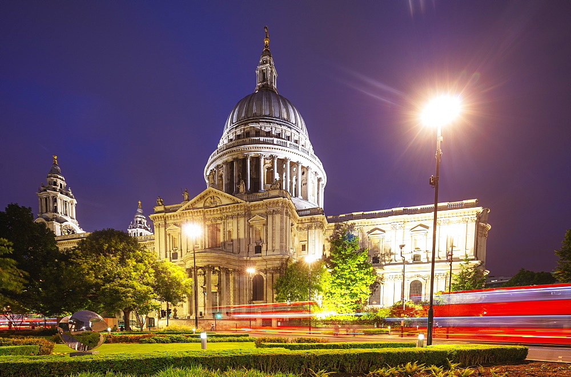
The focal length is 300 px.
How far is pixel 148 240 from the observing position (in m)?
64.2

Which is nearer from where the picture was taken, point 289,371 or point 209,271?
point 289,371

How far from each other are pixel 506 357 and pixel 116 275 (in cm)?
3010

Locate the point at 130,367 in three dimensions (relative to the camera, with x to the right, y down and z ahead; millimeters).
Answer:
(-5164, 5973, 10016)

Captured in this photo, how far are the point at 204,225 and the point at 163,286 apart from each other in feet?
61.9

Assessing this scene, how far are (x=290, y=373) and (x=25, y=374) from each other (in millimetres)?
8650

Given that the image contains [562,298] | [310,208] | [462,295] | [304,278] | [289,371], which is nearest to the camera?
[289,371]

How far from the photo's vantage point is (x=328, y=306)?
125ft

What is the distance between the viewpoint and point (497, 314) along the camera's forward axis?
792 inches

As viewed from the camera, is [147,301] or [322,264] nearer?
[147,301]

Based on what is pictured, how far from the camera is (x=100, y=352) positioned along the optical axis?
569 inches

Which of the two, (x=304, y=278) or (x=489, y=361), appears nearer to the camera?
(x=489, y=361)

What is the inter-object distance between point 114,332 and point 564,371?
98.2 ft

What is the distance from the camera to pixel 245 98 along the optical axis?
78.4m

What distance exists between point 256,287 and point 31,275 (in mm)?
30480

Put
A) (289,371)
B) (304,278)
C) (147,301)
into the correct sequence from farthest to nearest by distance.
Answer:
1. (304,278)
2. (147,301)
3. (289,371)

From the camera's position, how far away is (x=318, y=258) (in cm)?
5475

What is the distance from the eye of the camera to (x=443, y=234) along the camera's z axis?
53.3 m

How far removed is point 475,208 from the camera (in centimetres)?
5088

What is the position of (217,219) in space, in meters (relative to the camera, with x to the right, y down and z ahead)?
(-11.74, 5.35, 52.16)

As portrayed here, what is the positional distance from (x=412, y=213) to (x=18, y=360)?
55.3 m

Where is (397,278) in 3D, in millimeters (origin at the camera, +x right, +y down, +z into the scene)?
(19585, 15728, 52750)

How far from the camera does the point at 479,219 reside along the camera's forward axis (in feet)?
177
